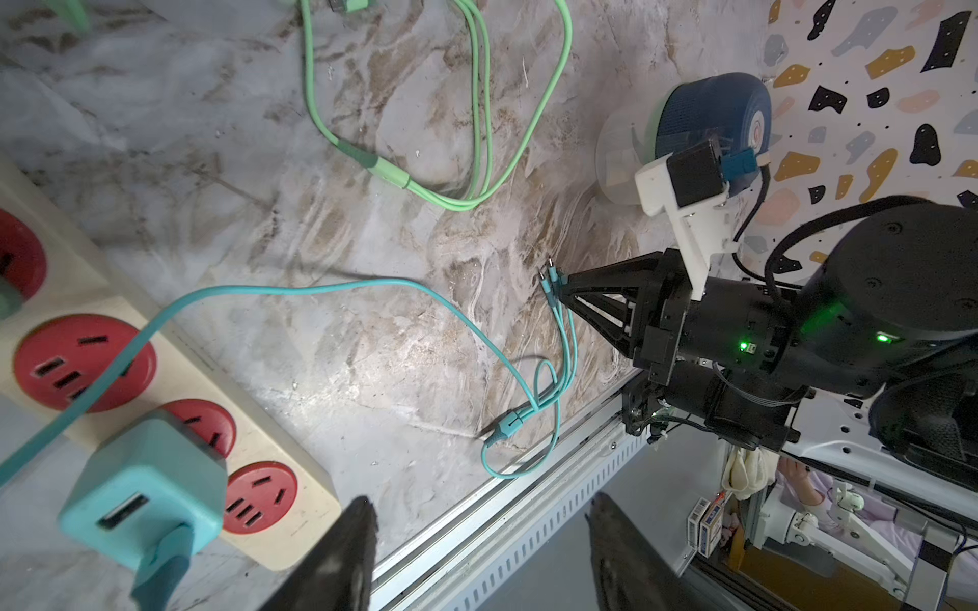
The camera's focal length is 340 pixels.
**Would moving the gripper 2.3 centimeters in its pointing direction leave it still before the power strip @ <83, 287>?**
yes

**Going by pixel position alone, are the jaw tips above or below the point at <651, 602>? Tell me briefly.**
In the image, the jaw tips are above the point at <651, 602>.

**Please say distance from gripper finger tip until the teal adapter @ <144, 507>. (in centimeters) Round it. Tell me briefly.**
The gap between the jaw tips and the teal adapter @ <144, 507> is about 11 centimeters.

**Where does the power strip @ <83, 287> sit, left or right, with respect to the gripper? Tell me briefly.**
From the hand's current position, the power strip @ <83, 287> is to the left.

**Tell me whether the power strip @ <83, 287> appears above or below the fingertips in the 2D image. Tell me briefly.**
The power strip @ <83, 287> appears above the fingertips in the 2D image.

